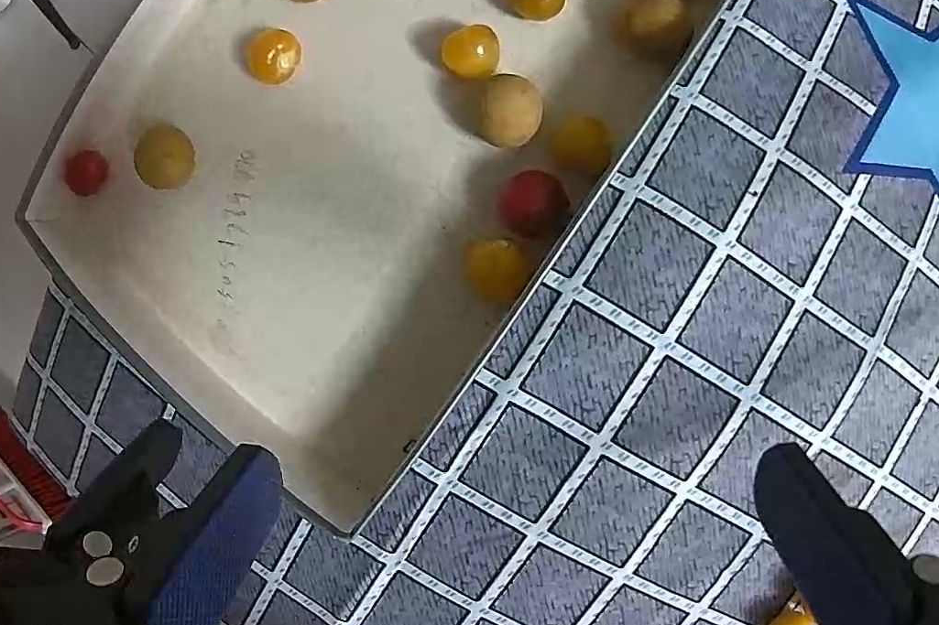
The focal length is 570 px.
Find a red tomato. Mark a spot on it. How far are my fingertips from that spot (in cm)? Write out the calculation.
Where the fingertips would meet: at (520, 444), depth ≈ 12.9 cm
Red tomato: at (531, 204), depth ≈ 18.1 cm
Ahead = object depth − fingertip depth = 18.1 − 12.9 = 5.2 cm
Right of the fingertips ≈ 0.4 cm
Down from the fingertips ≈ -6.4 cm
Total distance = √(ahead² + right² + down²) = √(5.2² + 0.4² + (-6.4)²) = 8.3 cm
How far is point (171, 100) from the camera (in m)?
0.206
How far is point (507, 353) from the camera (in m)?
0.203
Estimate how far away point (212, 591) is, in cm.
7.1
